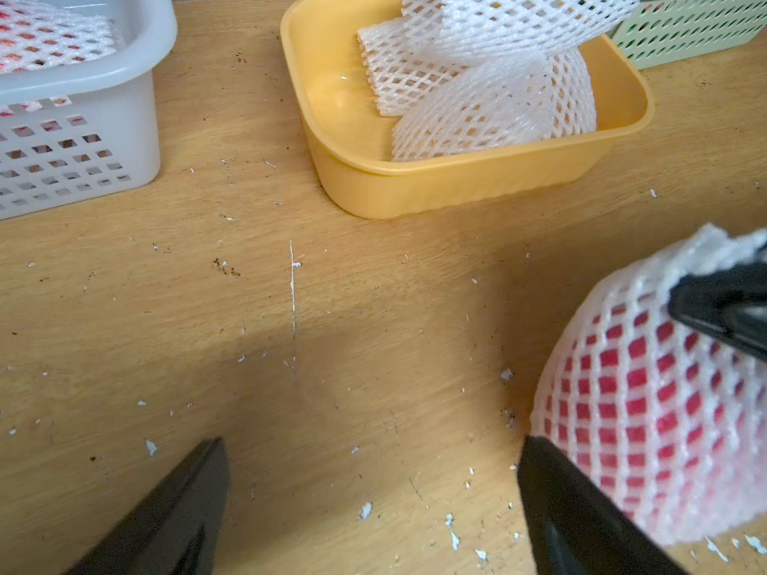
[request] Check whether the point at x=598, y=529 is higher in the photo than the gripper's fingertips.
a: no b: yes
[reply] a
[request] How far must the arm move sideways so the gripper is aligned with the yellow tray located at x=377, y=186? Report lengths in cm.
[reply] Right: 0.7 cm.
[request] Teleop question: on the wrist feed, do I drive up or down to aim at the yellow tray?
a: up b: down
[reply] a
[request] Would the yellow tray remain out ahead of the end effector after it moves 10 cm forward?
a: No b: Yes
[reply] b
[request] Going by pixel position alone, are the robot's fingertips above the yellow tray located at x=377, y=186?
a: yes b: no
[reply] b
